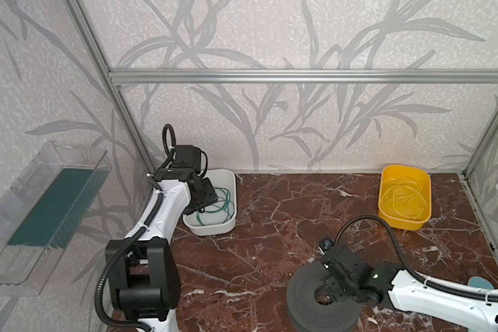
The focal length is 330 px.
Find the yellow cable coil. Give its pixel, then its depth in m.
(406, 197), 1.135 m
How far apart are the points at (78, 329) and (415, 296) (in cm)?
84.5
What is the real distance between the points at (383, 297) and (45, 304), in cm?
74.8
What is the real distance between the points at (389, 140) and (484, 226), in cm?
43.1
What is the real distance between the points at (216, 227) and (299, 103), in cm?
47.7
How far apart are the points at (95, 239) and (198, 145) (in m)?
0.45
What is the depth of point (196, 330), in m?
0.87
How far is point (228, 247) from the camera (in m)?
1.03
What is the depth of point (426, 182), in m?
1.14
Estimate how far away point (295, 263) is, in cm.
99.9
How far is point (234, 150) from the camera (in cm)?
121.2
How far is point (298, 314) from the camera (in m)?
0.83
